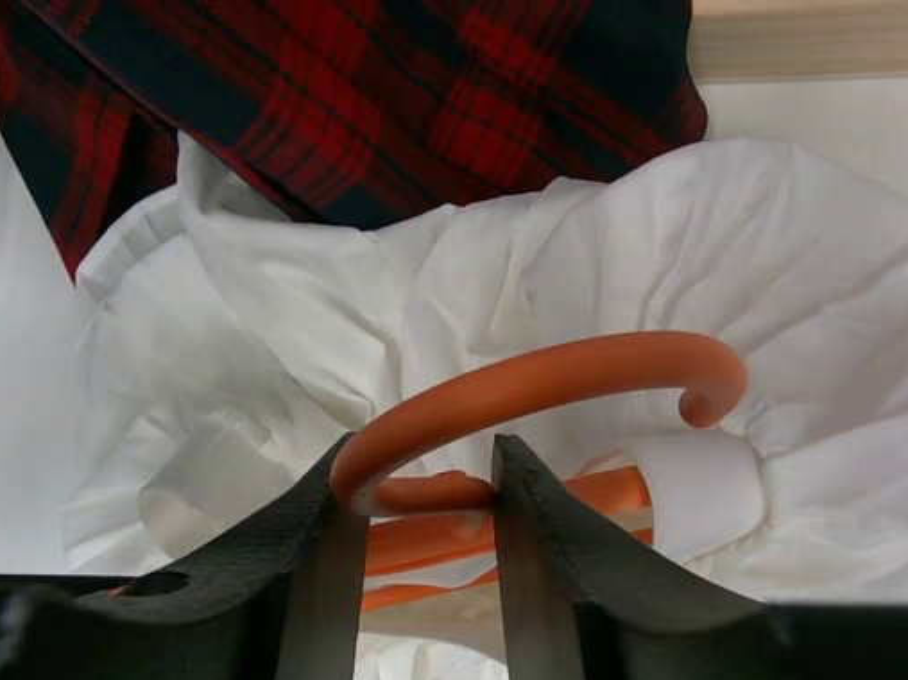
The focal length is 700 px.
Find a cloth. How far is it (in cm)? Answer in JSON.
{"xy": [364, 115], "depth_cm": 19.7}
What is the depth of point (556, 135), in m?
0.263
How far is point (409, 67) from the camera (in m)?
0.241
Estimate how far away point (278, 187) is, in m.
0.208
